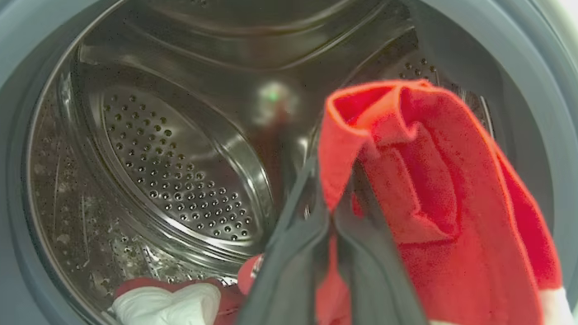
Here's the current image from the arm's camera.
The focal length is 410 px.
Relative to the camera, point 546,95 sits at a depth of 148 millimeters.
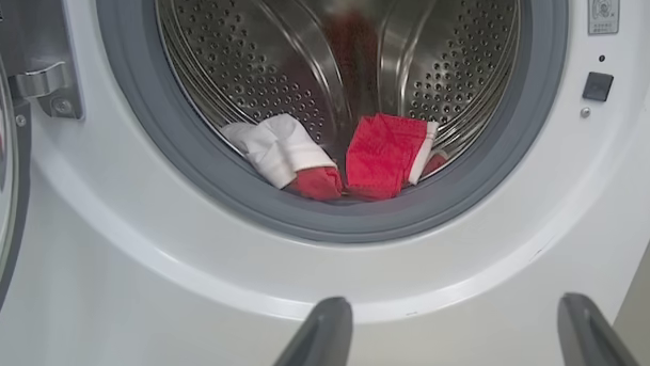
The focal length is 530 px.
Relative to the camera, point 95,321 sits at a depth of 496 millimeters.
